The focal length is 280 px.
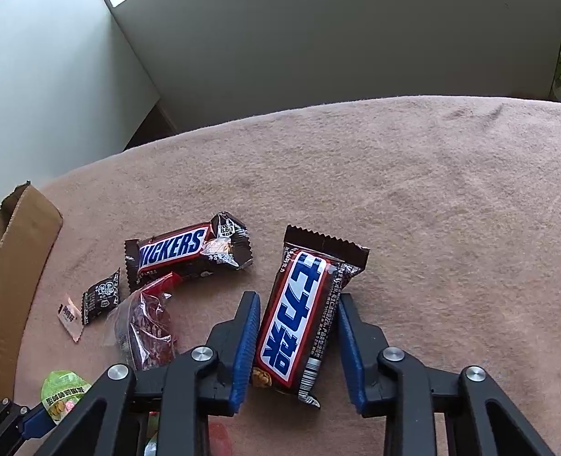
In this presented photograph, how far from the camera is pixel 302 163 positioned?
0.594ft

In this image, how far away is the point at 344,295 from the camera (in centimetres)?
11.4

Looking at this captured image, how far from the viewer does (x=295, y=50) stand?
55.1 centimetres

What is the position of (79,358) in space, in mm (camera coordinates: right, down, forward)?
(-148, 94, 149)

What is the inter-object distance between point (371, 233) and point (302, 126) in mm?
105

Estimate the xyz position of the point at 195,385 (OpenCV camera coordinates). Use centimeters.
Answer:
(-2.4, 4.2, 6.5)

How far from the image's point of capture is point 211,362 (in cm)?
7.5

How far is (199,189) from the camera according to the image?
0.198 meters

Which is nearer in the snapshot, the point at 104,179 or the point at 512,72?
the point at 104,179

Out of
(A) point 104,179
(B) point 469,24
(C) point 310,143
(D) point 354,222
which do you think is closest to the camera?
(D) point 354,222

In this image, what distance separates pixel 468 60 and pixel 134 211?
0.723 metres

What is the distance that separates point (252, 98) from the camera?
0.678 metres

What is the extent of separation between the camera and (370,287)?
0.409ft

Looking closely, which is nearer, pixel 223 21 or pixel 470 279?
pixel 470 279

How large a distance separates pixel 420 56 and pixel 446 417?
68.1cm

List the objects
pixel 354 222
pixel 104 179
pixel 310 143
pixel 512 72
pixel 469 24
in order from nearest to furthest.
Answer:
pixel 354 222, pixel 310 143, pixel 104 179, pixel 469 24, pixel 512 72

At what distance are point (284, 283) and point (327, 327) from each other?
0.025 meters

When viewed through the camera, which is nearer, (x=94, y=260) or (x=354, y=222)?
(x=354, y=222)

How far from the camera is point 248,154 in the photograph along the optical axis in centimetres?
20.2

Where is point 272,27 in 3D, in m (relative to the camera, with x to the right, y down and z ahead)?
(-0.023, -0.440, 0.504)

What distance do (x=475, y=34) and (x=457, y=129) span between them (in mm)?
540

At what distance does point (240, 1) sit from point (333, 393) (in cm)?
66.7

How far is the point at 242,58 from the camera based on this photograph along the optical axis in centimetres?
58.1
